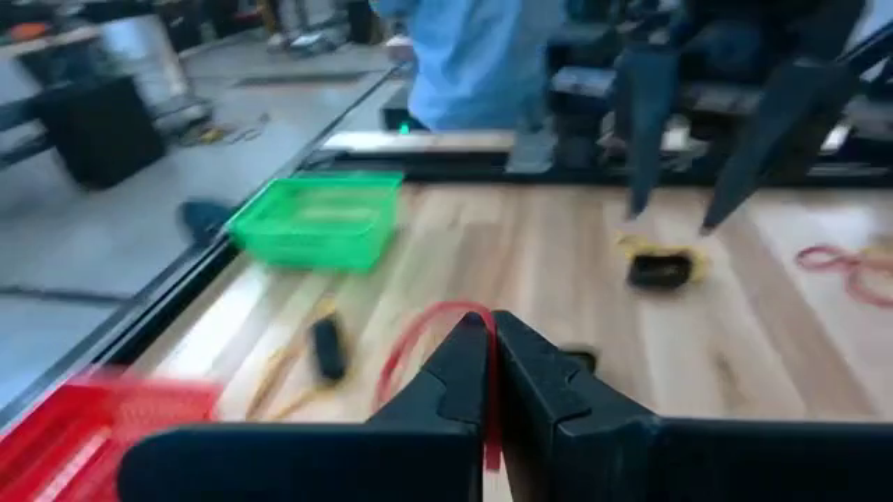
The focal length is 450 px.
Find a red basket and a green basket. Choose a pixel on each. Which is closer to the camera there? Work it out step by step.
Red basket: at (63, 448), depth ≈ 28.0 cm
Green basket: at (321, 201), depth ≈ 52.3 cm
Comparison: 28.0 < 52.3
Closer: red basket
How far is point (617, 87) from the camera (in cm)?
23.4
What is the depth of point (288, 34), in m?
5.474
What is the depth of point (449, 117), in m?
0.714
